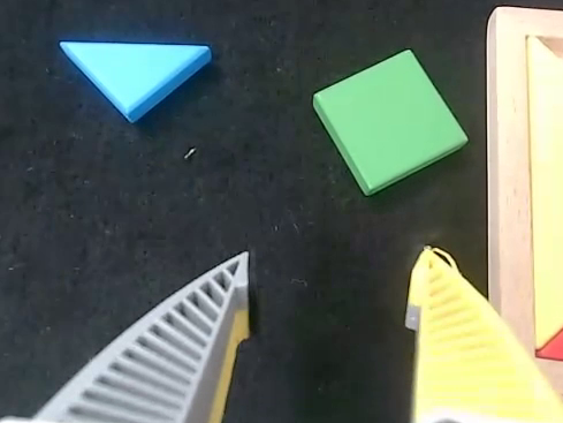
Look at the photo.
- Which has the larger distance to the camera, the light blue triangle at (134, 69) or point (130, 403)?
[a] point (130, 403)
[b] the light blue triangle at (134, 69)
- [b] the light blue triangle at (134, 69)
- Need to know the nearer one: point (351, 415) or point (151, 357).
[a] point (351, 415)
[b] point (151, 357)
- [b] point (151, 357)
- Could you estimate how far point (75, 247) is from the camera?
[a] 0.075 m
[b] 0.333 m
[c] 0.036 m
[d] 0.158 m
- [d] 0.158 m
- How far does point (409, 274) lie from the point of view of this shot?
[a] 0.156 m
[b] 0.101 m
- [a] 0.156 m
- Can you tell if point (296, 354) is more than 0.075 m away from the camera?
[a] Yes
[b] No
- [a] Yes
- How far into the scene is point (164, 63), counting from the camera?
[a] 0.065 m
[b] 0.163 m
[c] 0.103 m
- [b] 0.163 m
